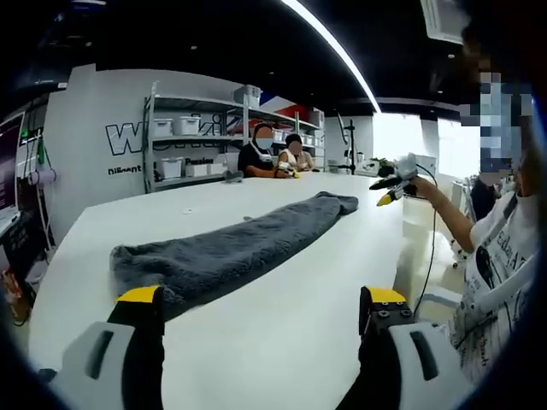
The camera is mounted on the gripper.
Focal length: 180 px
<question>Which is the more distant of point (312,300) and the grey towel @ (230,252)?
Options: the grey towel @ (230,252) | point (312,300)</question>
<answer>the grey towel @ (230,252)</answer>
<question>I want to know how far point (167,147) is from the camera.
Options: 4183 mm | 13521 mm | 7520 mm | 2326 mm</question>
<answer>2326 mm</answer>
<question>point (260,331) vs point (145,90), which is further away
Options: point (260,331) | point (145,90)</question>
<answer>point (145,90)</answer>
<question>For point (337,260) and point (149,190), whose distance to the camera is larger?
Options: point (337,260) | point (149,190)</question>
<answer>point (149,190)</answer>
